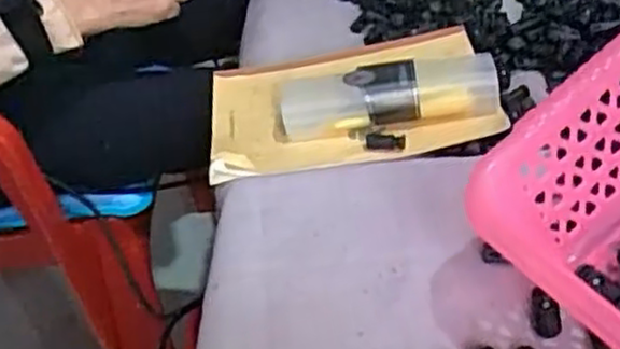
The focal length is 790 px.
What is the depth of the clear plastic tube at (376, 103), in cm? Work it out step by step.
Edge pixels: (278, 110), (499, 79)
Physical size ≈ 16.3 cm
Apparent size = √((499 − 278)² + (110 − 79)²) = 223 px
Distance = focal length × physical size / apparent size = 790 × 16.3 / 223 = 57.7 cm
